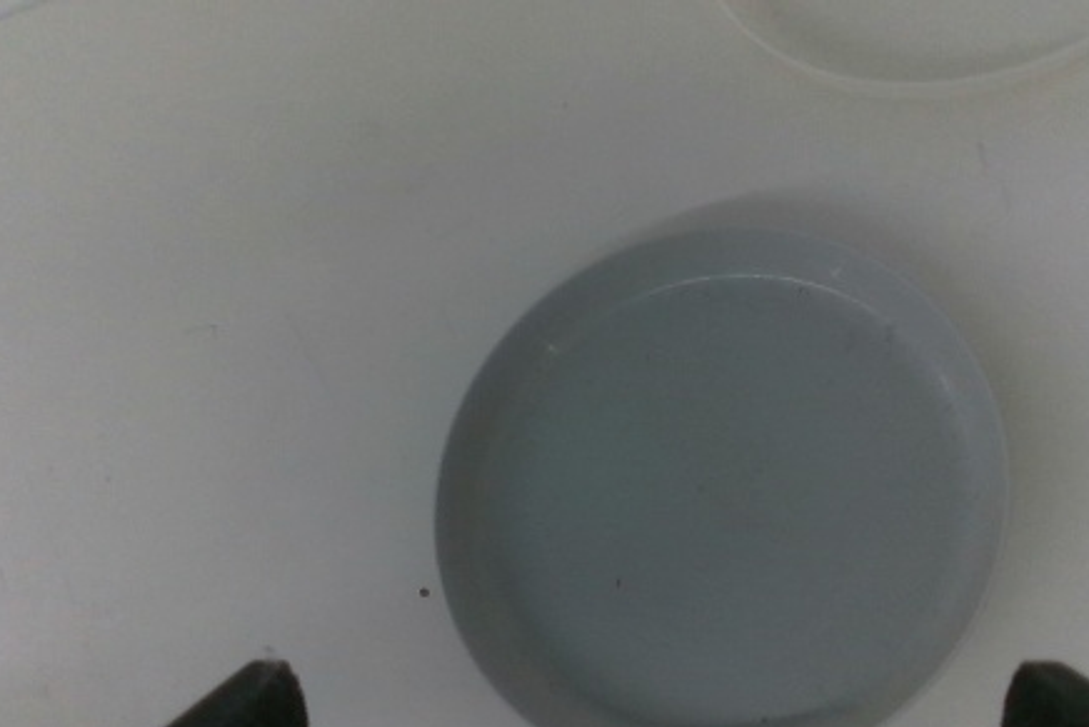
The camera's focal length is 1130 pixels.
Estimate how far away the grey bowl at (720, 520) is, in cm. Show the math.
Physical size ≈ 18.6 cm
Edge pixels: (438, 504), (1005, 504)
Apparent size = 1005 - 438 = 567 px
Depth = focal length · physical size / apparent size = 1130 · 18.6 / 567 = 37.1 cm
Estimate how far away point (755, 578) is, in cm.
36.7
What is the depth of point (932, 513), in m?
0.358
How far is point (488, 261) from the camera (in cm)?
43.8
